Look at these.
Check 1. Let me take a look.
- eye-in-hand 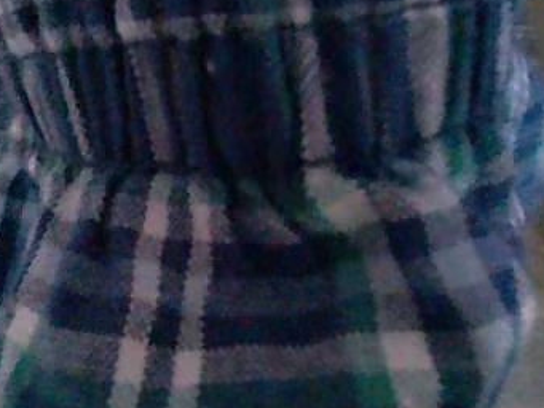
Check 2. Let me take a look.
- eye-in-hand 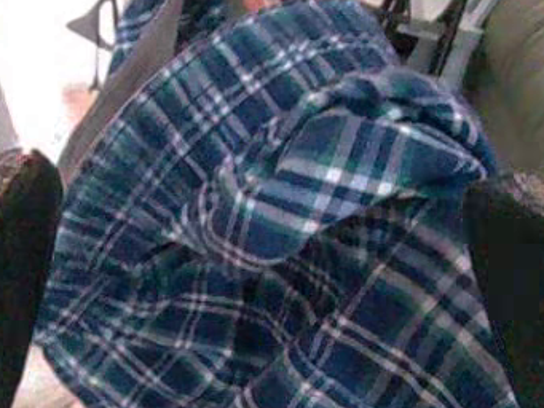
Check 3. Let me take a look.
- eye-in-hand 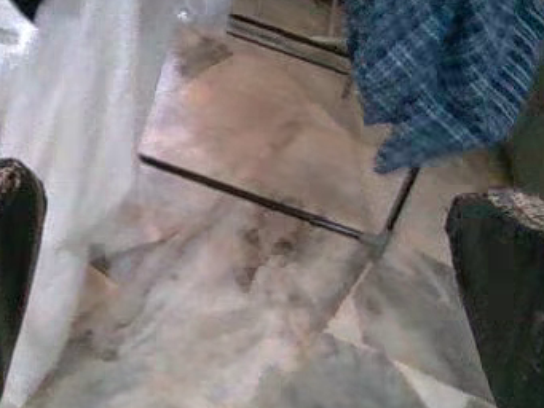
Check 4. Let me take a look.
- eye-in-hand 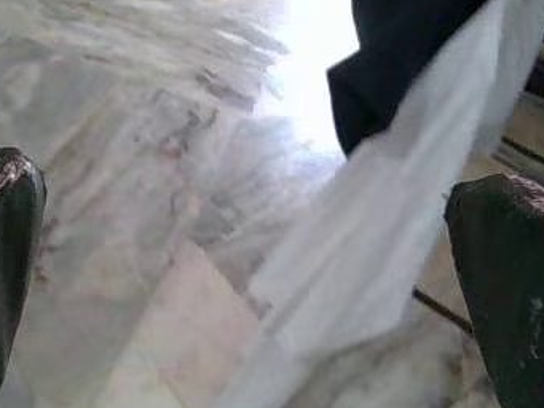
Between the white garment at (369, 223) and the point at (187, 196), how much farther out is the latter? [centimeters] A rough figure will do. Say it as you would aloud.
Seventy-four centimetres.
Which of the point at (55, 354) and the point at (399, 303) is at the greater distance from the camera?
The point at (55, 354).
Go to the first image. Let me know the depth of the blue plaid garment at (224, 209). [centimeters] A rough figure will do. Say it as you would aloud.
Seven centimetres.
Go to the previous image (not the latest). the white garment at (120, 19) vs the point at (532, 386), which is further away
The white garment at (120, 19).
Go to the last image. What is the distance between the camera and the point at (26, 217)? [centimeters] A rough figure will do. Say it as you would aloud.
Nine centimetres.
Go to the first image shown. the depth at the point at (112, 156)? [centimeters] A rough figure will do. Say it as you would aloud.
Seven centimetres.
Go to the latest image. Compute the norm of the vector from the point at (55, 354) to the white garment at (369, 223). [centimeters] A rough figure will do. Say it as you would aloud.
Sixty centimetres.
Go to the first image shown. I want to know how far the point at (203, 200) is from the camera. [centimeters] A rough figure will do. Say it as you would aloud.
Seven centimetres.
